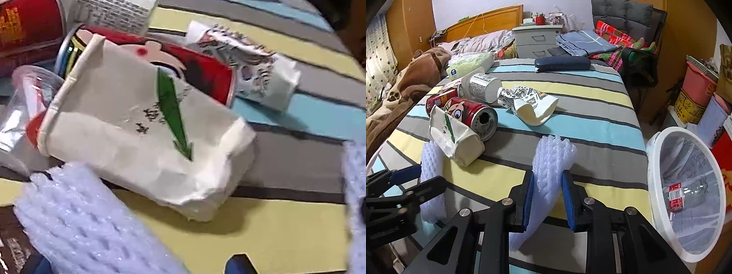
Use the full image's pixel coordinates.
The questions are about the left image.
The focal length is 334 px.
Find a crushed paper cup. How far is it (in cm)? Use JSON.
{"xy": [143, 140], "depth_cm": 13.1}
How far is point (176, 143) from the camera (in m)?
0.133
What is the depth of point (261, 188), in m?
0.175
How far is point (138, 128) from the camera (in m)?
0.129
